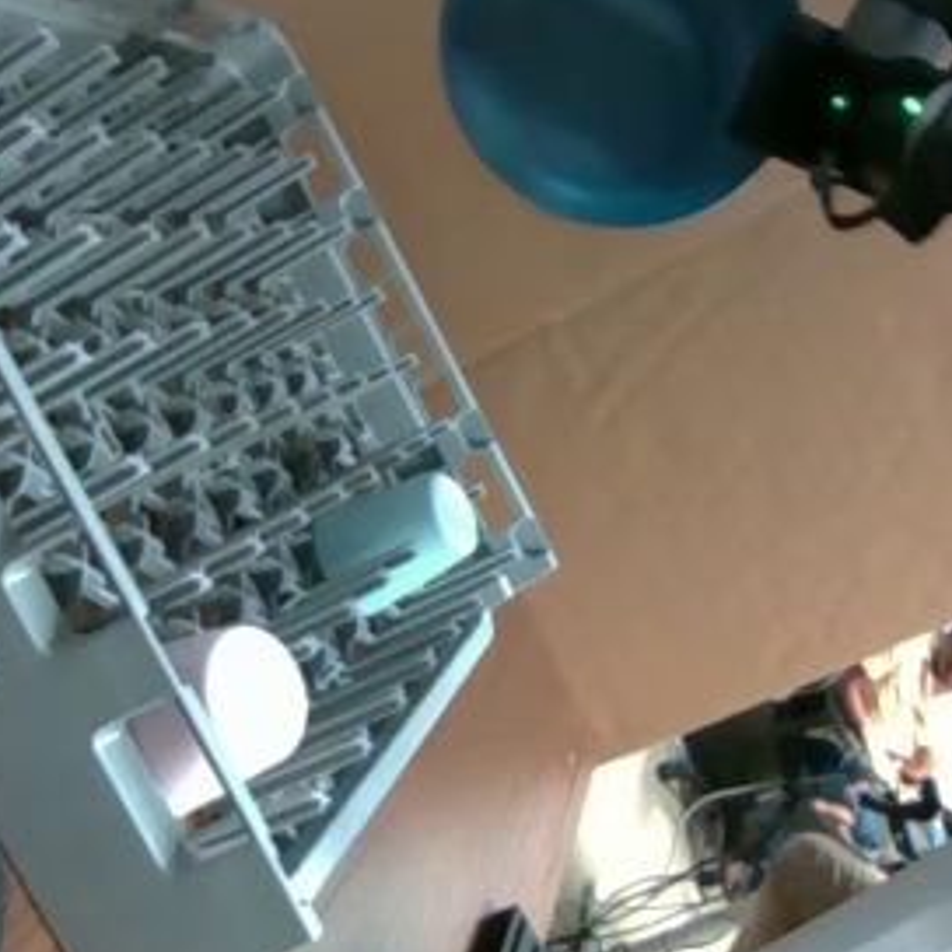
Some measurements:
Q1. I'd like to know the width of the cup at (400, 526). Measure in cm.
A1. 7 centimeters.

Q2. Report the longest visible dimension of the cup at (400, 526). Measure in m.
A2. 0.10 meters.

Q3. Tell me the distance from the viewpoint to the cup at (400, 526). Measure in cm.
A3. 71 centimeters.

